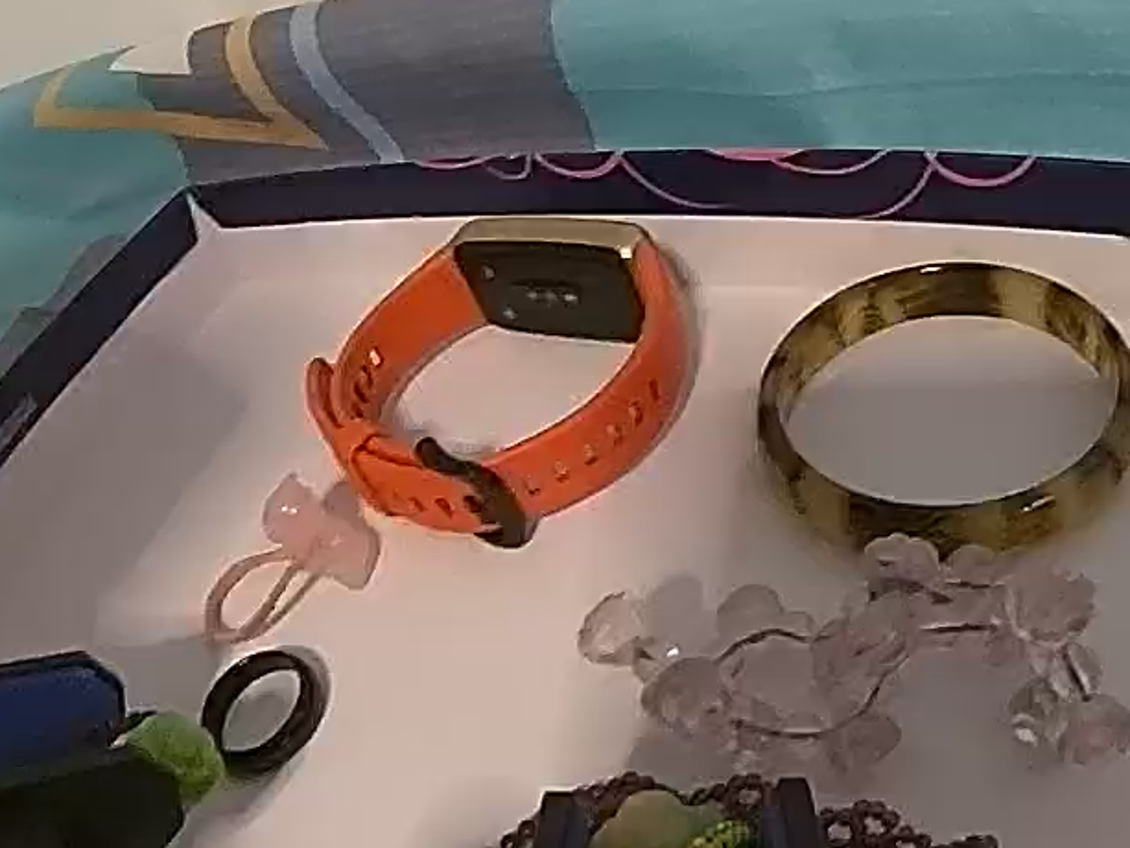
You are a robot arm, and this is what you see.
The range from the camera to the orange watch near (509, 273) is 21.1 cm.
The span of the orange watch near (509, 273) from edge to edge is 6.6 cm.
